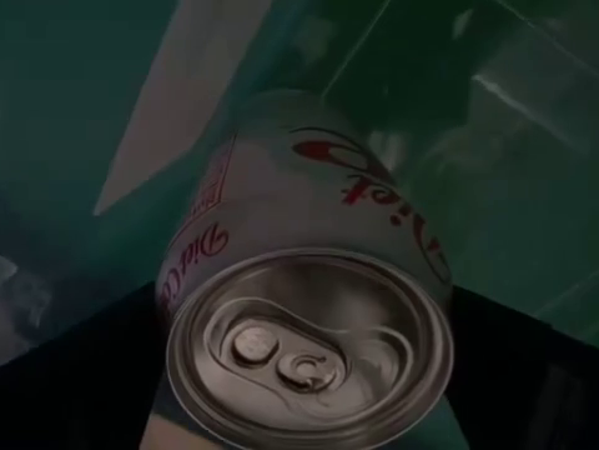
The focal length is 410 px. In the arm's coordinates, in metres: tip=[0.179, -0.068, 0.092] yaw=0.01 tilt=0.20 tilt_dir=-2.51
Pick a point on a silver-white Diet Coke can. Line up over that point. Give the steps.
Silver-white Diet Coke can: at (305, 270)
Where the gripper would land: (288, 299)
Offset right in the picture ≈ 0.004 m
Offset up in the picture ≈ 0.024 m
Picture right, in the arm's axes = (cos(yaw), sin(yaw)) = (cos(0.01), sin(0.01)) = (1.000, 0.010)
Picture up, in the arm's axes = (-sin(yaw), cos(yaw)) = (-0.010, 1.000)
Move = offset right × picture right + offset up × picture up = 0.004 × (1.000, 0.010) + 0.024 × (-0.010, 1.000) = (0.004, 0.024) m
Target = tip + move = (0.179, -0.068) + (0.004, 0.024) = (0.183, -0.044) m
Length of the move = √(0.004² + 0.024²) = 0.024 m
Already lined up (within 0.02 m)? 0.024 ≥ 0.02, so no
